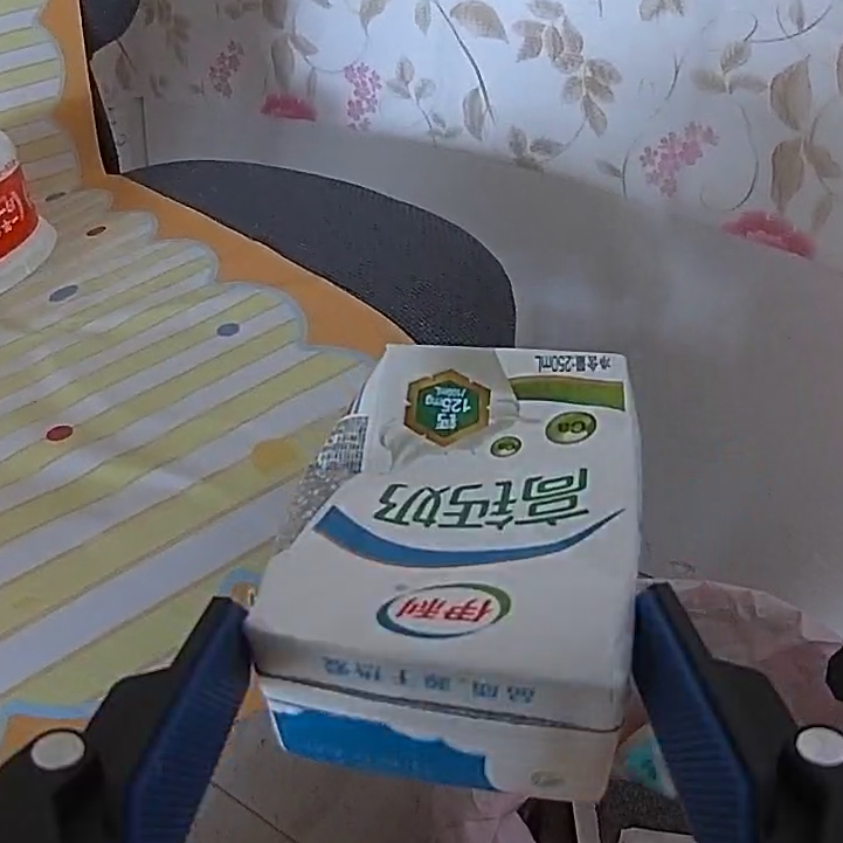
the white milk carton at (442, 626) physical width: 6 cm
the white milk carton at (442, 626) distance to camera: 11 cm
